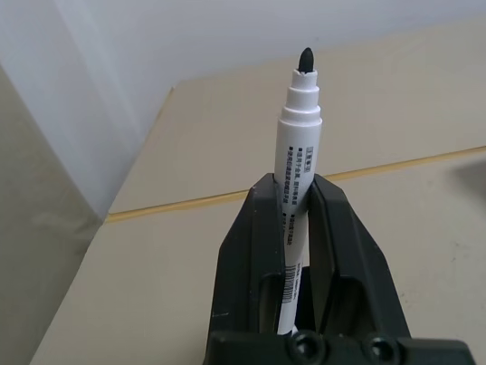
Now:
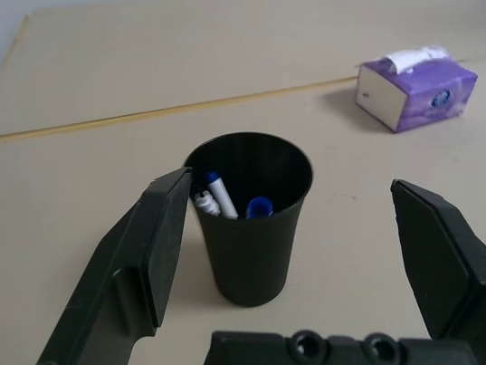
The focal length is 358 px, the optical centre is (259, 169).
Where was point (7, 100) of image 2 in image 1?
[143, 173]
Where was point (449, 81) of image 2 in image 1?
out of view
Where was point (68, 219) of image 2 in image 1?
[165, 308]
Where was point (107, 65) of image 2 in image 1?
[227, 136]
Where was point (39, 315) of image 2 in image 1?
out of view
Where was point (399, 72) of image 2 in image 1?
out of view
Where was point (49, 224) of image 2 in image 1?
[149, 310]
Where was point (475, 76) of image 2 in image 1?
out of view
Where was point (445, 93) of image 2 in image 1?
out of view
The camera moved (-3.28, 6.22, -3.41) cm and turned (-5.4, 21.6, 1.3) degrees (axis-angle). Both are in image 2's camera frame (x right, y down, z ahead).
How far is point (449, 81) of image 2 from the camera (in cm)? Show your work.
Match in image 1: out of view, so can't triangulate
Depth ≈ 43.6 cm
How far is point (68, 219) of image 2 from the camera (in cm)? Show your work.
Match in image 1: (165, 308)
Lens distortion: small
With the camera's turn undone = (165, 308) rotated by (5.4, -21.6, -1.3) degrees = (7, 297)
Shift in y = 297 − 219 = 78 px
Pixels from centre = 297 − 169 = 128 px
Depth = (focal length × move down − pixels from centre × move ahead) ÷ shift = (358 × 6.22 − 128 × (-3.41)) ÷ 78 = (2226.76 − (-436.48)) ÷ 78 = 2663.24 ÷ 78 = 34.1 cm
